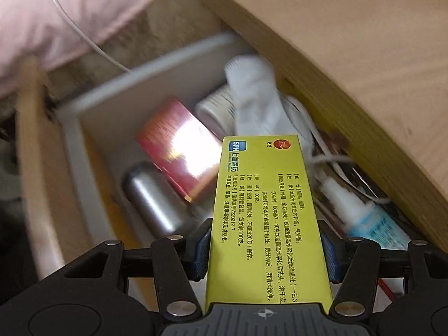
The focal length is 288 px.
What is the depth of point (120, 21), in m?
0.281
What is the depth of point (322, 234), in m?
0.115
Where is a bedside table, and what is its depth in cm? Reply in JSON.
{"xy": [403, 62], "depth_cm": 15.2}
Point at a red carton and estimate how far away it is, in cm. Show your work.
Location: (178, 152)
Endpoints: (161, 170), (205, 126)
Size in pixels = √((205 − 161)² + (170 − 126)²) = 62 px
Physical size ≈ 5.4 cm
Distance from the camera = focal length × physical size / size in pixels = 288 × 5.4 / 62 = 25.1 cm
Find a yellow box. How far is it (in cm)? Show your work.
Location: (264, 226)
Endpoints: (213, 220), (317, 225)
Size in pixels = √((317 − 213)² + (225 − 220)²) = 104 px
Physical size ≈ 4.6 cm
Distance from the camera = focal length × physical size / size in pixels = 288 × 4.6 / 104 = 12.7 cm
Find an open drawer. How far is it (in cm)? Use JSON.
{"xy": [78, 145], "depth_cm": 17.9}
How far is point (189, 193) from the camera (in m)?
0.219
